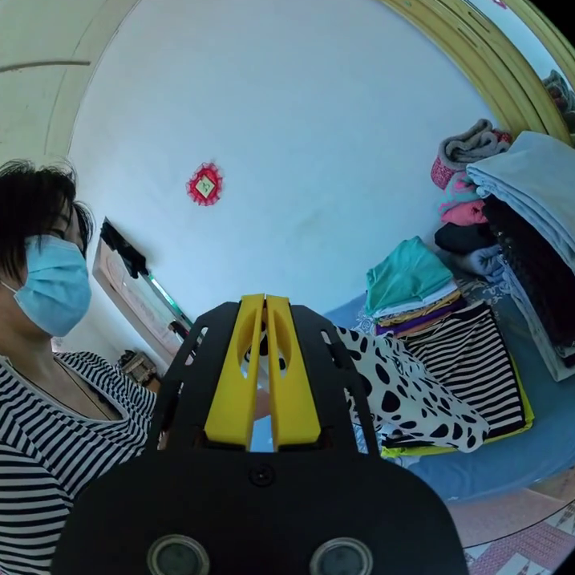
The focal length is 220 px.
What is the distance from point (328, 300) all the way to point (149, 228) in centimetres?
162.7

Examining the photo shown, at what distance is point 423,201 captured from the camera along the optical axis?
1104 mm

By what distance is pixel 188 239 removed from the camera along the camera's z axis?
5.461 feet

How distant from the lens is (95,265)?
7.467 feet

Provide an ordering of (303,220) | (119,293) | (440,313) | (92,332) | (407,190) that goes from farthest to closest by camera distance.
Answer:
1. (92,332)
2. (119,293)
3. (303,220)
4. (407,190)
5. (440,313)

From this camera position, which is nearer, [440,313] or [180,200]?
[440,313]

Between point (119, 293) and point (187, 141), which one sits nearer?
point (187, 141)

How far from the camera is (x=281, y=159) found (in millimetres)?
1222

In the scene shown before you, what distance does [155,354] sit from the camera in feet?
8.850

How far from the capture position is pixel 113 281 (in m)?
2.385

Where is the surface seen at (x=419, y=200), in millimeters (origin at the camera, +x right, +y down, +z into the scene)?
(746, -488, 1111)

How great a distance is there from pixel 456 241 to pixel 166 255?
6.787ft

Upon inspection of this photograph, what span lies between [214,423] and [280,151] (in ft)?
4.659

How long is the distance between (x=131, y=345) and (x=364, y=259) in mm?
3371

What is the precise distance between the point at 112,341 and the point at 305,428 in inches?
168.90

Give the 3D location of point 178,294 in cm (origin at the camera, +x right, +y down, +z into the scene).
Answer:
(-104.7, 6.0, 199.6)

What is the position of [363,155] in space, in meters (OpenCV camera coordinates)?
(0.430, -0.722, 1.092)

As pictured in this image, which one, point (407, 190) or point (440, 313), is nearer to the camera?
point (440, 313)

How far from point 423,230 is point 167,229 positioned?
73.48 inches

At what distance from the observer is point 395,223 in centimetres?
121.1

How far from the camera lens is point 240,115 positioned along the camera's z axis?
3.705 feet

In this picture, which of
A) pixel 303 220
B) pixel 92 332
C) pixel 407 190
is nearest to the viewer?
pixel 407 190

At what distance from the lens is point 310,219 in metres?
1.350
